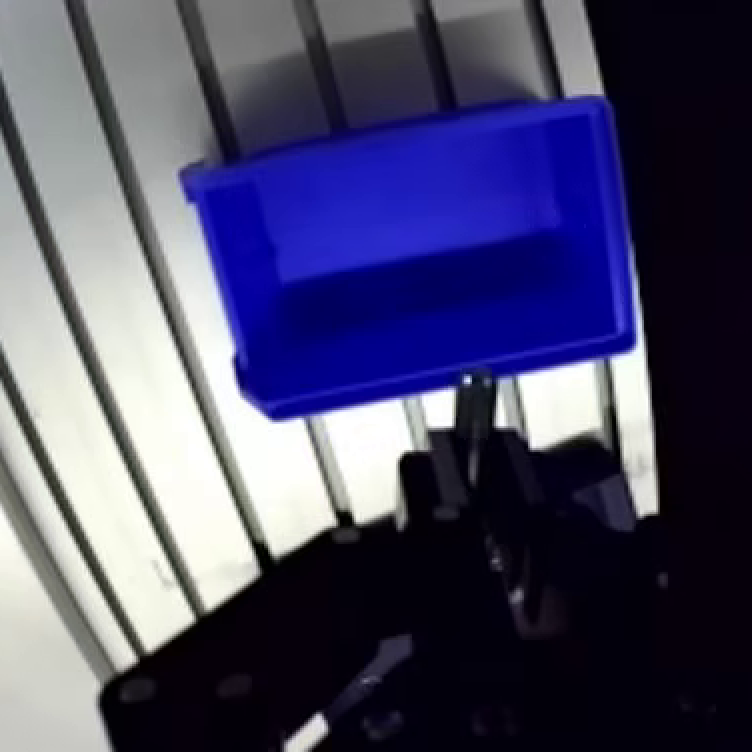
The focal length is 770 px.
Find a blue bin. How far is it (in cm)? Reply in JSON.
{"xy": [417, 239], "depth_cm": 34.9}
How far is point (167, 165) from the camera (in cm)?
33.7
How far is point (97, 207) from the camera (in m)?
0.344
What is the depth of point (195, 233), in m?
0.349
